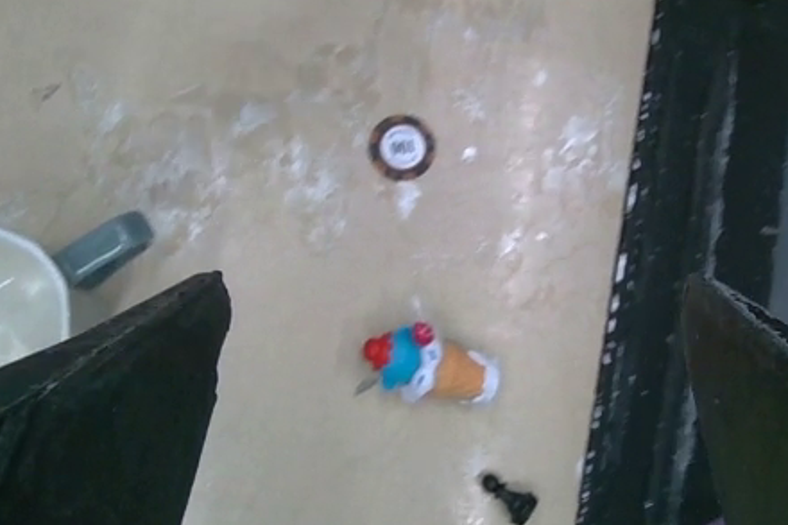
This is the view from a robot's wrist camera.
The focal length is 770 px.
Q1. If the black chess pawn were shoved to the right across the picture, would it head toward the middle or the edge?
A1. The edge.

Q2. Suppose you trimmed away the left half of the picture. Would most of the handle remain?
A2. No.

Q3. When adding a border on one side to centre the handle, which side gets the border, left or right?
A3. Left.

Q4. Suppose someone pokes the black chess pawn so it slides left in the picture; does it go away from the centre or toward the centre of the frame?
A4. Toward the centre.

